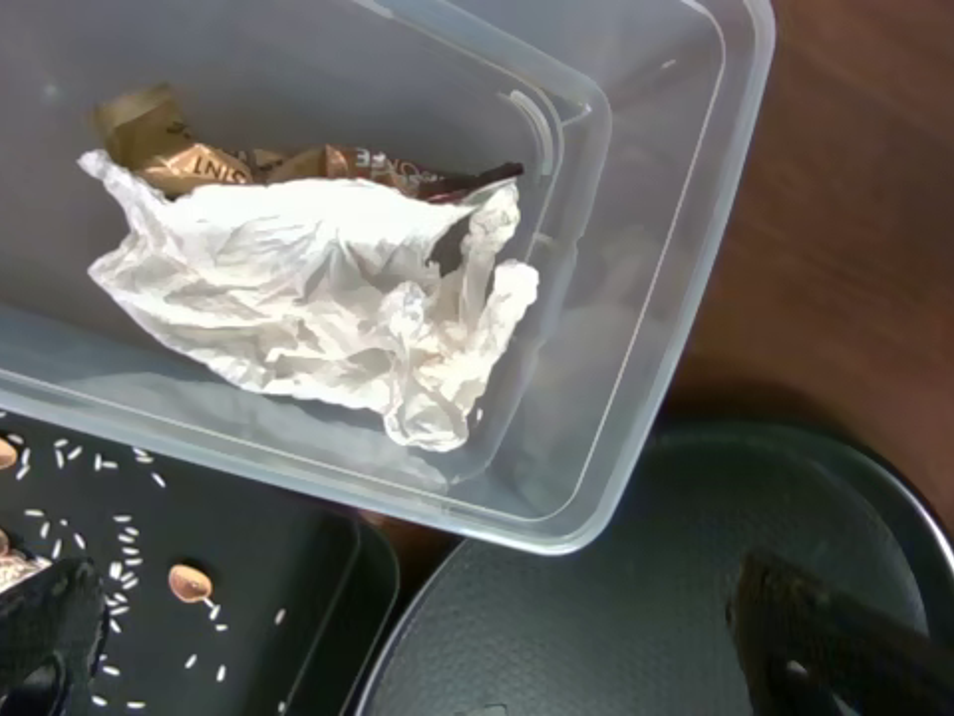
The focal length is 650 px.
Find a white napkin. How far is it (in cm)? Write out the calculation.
Pixel: (315, 279)
Edge pixels: (103, 289), (521, 319)
Span in pixels = √((521 - 103)² + (319 - 289)²) = 419 px
Real span ≈ 16.0 cm
Depth = focal length · real span / span in pixels = 650 · 16.0 / 419 = 24.8 cm
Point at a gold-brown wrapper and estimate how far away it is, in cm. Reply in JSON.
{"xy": [211, 160], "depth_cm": 21.9}
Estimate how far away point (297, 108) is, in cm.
26.5
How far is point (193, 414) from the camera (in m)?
0.235
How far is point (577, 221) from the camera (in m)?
0.284
